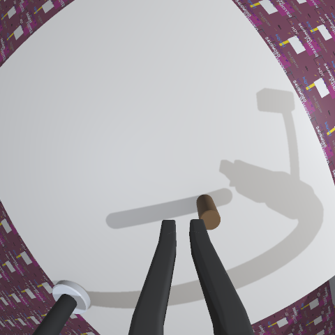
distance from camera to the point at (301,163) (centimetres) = 30.7
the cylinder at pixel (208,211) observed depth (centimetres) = 25.0
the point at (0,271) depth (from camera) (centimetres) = 133.3
